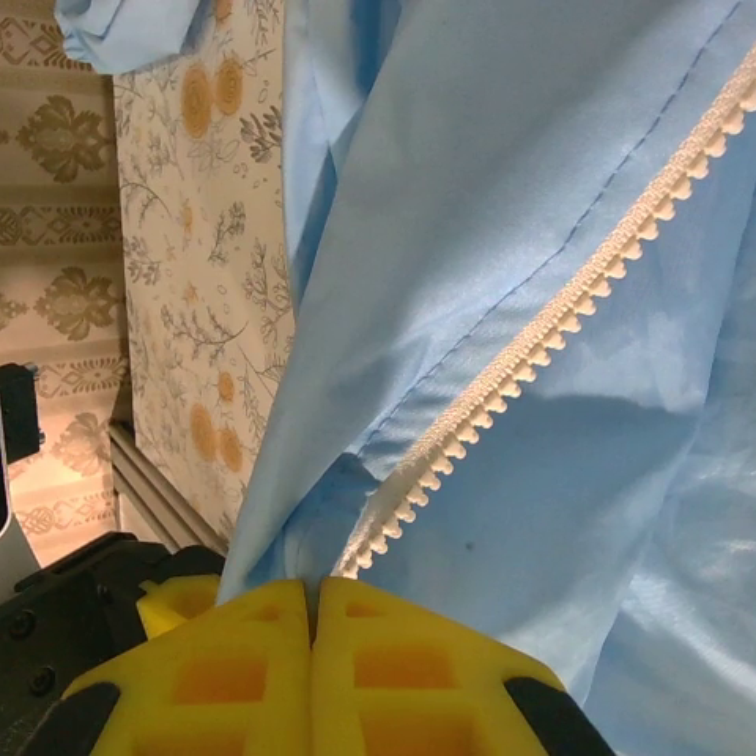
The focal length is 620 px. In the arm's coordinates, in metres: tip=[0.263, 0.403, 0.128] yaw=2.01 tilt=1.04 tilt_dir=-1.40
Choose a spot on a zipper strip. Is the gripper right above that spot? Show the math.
Zipper strip: pixel (552, 331)
Where the gripper would land: (685, 468)
Error right in the image ≈ 0.005 m (measured parallel to the ground, though from here the point appears left of the landing spot)
Error up in the image ≈ 0.039 m
Image right, in the arm's axes = (cos(yaw), sin(yaw)) = (cos(2.01), sin(2.01)) = (-0.425, 0.905)
Image up, in the arm's axes = (-sin(yaw), cos(yaw)) = (-0.905, -0.425)
Move = error right · image right + error up · image up = 0.005 · (-0.425, 0.905) + 0.039 · (-0.905, -0.425) = (-0.037, -0.012) m
Target = tip + move = (0.263, 0.403) + (-0.037, -0.012) = (0.226, 0.391) m
Distance to move = √((-0.037)² + (-0.012)²) = 0.039 m
Lined up (within 0.02 m)? 0.039 ≥ 0.02, so no
